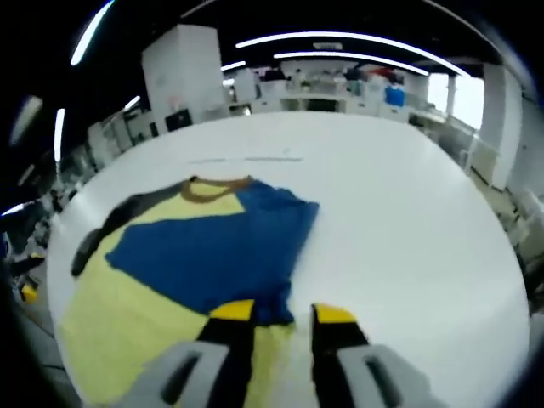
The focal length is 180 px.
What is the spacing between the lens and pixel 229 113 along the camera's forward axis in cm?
256.6

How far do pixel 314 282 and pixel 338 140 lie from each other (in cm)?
38.6

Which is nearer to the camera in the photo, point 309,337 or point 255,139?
point 309,337

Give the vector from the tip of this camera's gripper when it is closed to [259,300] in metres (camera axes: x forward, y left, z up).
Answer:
(0.003, 0.027, -0.008)

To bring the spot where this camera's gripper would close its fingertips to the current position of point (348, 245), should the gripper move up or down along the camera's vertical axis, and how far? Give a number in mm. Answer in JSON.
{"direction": "up", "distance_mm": 30}

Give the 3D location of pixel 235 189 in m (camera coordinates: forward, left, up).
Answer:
(0.262, 0.066, 0.045)

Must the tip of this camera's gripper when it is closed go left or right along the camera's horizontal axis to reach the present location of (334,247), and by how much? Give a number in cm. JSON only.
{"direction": "right", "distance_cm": 4.4}

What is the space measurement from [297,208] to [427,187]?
0.247 metres

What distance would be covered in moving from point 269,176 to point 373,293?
235 mm

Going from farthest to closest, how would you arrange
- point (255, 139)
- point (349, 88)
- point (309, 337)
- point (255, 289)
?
point (349, 88), point (255, 139), point (255, 289), point (309, 337)

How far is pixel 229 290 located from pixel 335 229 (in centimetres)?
12.5

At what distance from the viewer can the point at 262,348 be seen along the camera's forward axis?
4.19 inches

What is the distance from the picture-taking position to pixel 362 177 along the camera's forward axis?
0.265 metres

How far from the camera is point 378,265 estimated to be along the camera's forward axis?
14.7 cm

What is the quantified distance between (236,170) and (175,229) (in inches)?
6.67

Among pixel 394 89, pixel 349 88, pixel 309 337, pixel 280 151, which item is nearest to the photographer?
pixel 309 337

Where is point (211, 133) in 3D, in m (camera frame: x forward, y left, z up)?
(0.650, 0.288, 0.367)

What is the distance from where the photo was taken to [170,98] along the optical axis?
183.7 centimetres

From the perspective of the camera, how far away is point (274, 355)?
0.334 ft

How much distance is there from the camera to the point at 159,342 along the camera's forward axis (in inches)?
4.17

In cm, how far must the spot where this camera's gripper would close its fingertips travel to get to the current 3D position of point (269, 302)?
2.1

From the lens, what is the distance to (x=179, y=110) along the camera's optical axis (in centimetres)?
197.1

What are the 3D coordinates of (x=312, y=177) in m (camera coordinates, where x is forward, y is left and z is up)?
(0.275, -0.052, 0.068)

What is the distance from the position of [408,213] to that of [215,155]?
42.8 cm

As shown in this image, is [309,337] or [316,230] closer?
[309,337]

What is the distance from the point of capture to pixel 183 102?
1.896m

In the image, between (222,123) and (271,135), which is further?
(222,123)
